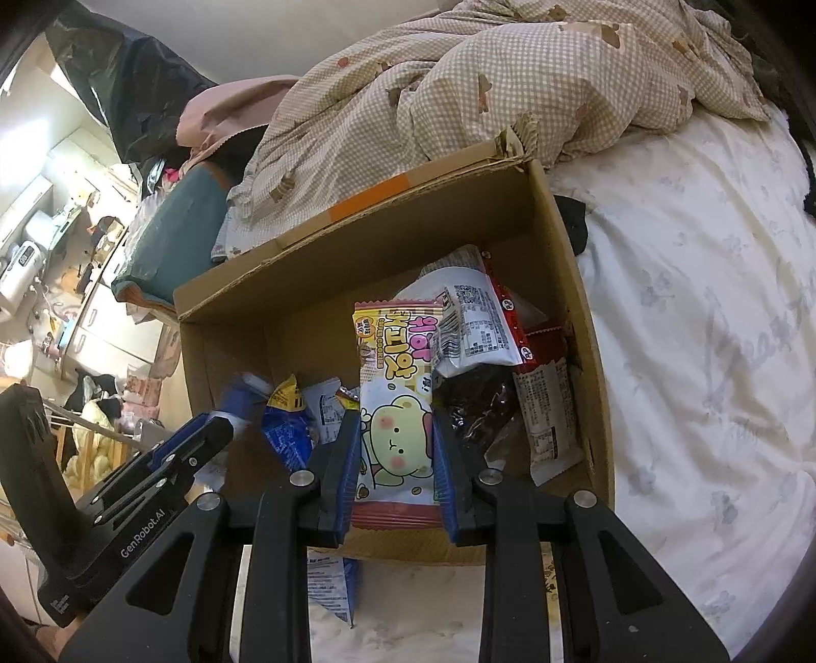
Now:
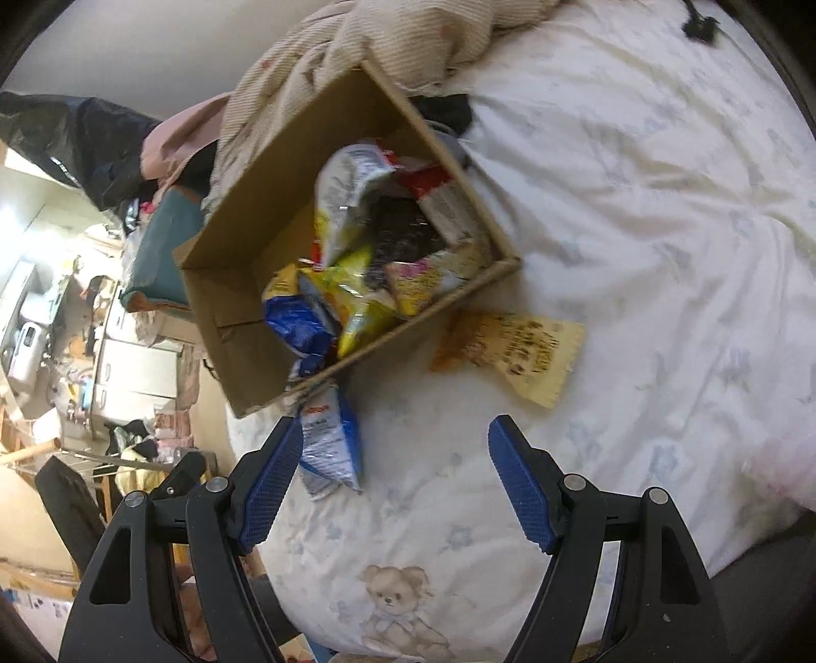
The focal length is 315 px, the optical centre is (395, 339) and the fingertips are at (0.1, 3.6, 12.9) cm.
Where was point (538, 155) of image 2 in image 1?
[649, 338]
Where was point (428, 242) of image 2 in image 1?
[505, 425]
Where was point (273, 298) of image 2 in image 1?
[271, 407]
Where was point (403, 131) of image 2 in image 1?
[513, 243]
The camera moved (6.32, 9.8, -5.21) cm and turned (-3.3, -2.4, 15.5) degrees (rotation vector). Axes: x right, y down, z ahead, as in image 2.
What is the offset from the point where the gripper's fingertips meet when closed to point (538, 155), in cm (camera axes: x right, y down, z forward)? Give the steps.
Same point in image 1: (649, 338)
Lens distortion: too large to triangulate
Depth ≈ 21.6 cm
Right of the camera ≈ 12.3 cm
Down from the camera ≈ -15.8 cm
From the fingertips = (right, down, depth) - fingertips = (12.3, -15.8, 21.6) - (0.1, 3.6, 12.9) = (12.2, -19.4, 8.7) cm
Would closing now pinch that exact spot? no
